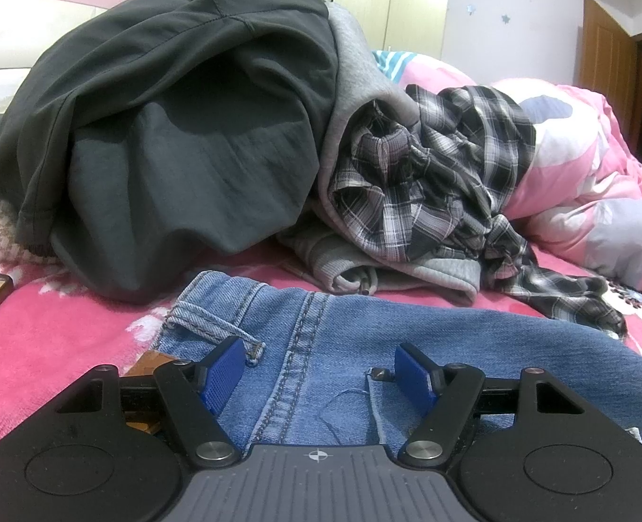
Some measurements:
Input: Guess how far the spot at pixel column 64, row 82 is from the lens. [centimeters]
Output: It's 15.8 cm away.
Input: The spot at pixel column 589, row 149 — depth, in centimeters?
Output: Estimated at 43.6 cm.
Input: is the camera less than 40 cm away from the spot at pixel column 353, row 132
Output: Yes.
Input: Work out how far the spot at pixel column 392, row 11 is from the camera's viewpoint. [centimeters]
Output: It's 170.8 cm away.
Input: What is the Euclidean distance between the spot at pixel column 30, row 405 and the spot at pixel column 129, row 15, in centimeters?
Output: Close to 27.2 cm.
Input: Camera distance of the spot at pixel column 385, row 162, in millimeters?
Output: Somewhere near 257 mm.
